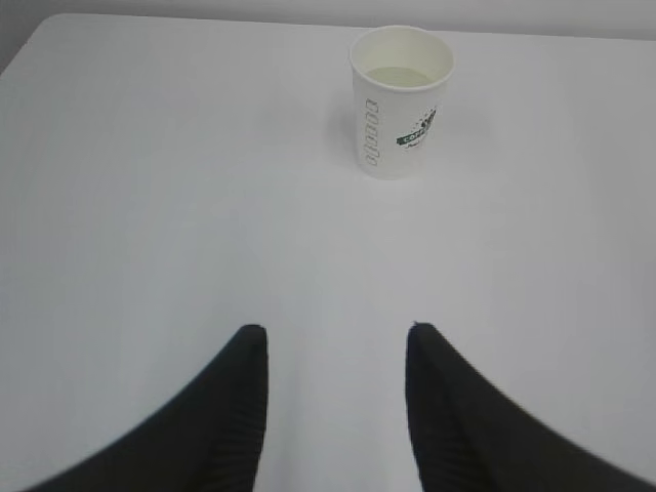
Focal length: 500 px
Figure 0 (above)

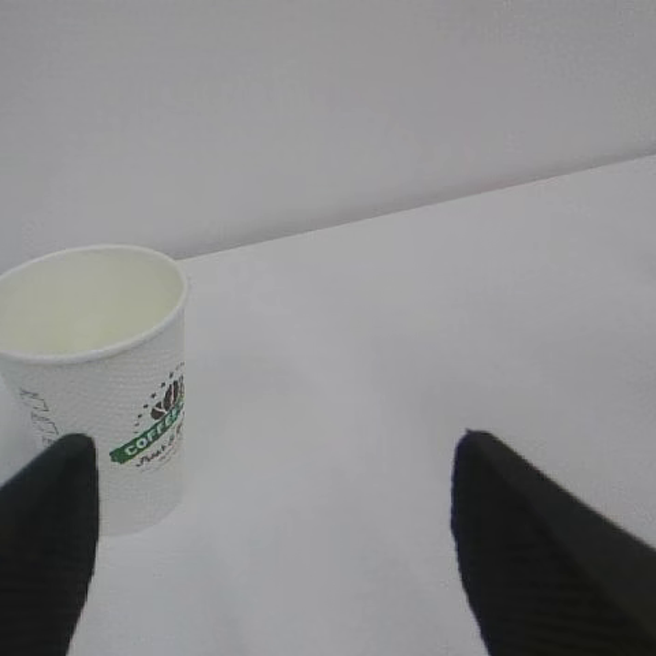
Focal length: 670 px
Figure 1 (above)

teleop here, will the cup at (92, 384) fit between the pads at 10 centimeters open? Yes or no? Yes.
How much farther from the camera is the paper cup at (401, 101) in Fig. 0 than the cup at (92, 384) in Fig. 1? 14.1 centimeters.
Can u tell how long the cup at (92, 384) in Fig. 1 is Approximately 11.9 centimeters.
